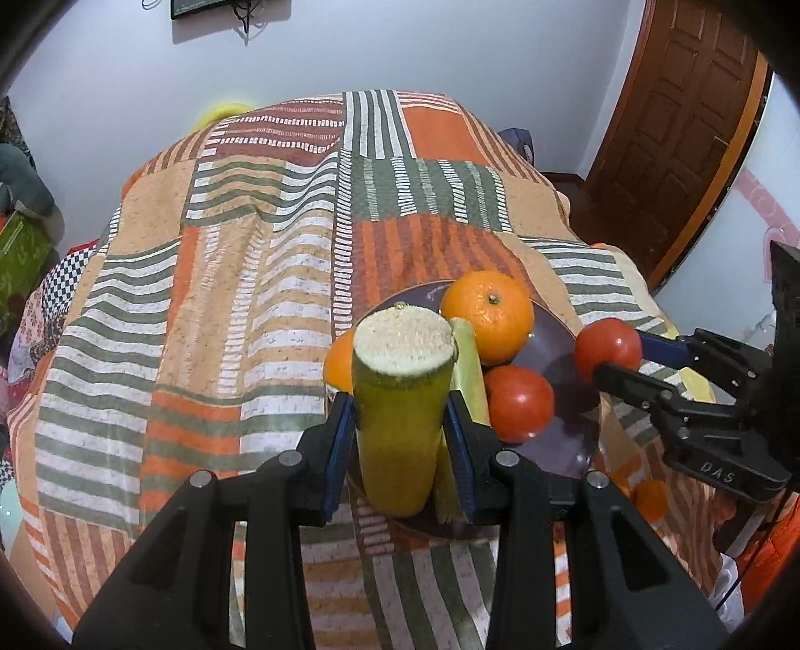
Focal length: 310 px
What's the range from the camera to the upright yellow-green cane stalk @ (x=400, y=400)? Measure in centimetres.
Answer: About 9.5cm.
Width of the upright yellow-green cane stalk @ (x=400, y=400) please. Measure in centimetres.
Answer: About 3.0cm.
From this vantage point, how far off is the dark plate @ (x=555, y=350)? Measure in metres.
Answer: Approximately 0.216m.
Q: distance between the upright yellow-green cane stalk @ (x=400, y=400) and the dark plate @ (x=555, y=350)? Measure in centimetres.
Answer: ~17.1cm
